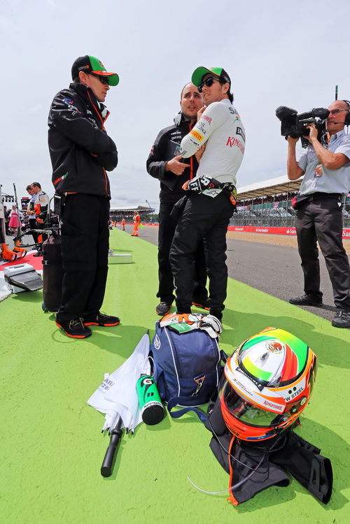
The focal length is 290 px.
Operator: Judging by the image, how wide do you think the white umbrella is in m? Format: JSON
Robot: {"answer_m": 0.16}
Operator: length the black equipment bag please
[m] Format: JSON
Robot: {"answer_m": 0.53}
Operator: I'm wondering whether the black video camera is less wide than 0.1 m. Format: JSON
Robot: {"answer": false}
